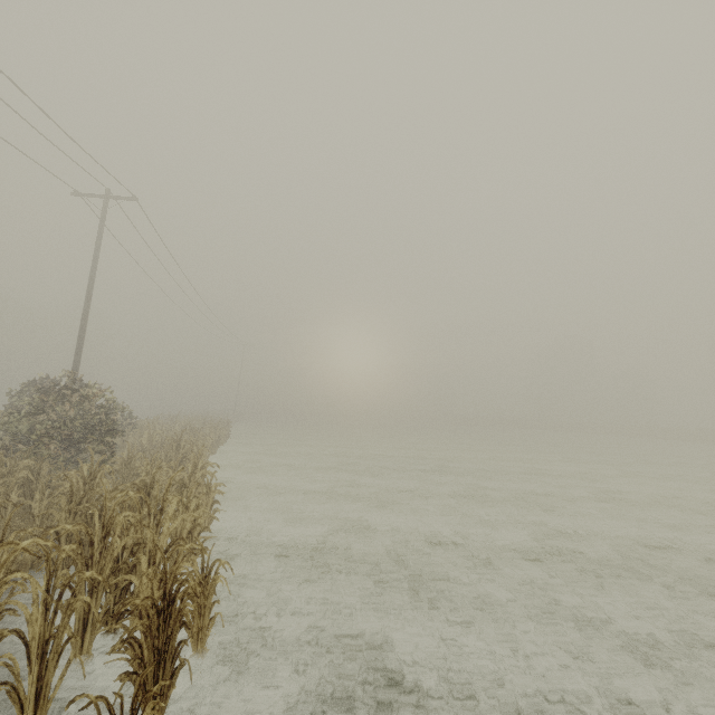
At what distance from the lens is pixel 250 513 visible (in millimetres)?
10211

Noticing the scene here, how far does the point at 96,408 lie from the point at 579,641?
13020 millimetres

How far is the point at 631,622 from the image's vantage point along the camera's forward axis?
5.45 meters

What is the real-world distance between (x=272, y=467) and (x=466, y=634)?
46.1 ft

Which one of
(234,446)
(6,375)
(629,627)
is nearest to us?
(629,627)

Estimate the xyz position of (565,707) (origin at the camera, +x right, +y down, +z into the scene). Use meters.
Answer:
(2.23, 3.75, 3.83)

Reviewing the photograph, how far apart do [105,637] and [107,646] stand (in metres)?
0.21

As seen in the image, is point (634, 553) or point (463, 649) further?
point (634, 553)

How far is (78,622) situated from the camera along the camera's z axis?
13.5ft

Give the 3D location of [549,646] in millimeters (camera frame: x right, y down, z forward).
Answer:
(2592, 3907, 4836)

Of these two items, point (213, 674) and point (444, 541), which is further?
point (444, 541)

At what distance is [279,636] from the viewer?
4.83m

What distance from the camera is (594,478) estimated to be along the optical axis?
17547mm

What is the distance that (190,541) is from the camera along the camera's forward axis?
6.55 m

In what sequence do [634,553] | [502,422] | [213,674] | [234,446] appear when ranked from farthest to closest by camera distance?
[502,422]
[234,446]
[634,553]
[213,674]

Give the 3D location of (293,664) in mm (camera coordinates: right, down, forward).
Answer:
(-776, 3706, 4320)

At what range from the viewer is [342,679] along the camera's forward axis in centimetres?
410

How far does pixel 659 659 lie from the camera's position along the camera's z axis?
4.65 meters

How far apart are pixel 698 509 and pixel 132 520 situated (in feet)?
55.4

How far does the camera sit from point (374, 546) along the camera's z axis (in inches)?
318

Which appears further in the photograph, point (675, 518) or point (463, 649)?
point (675, 518)

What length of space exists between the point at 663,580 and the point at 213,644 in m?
8.12

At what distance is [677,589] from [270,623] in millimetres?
7287
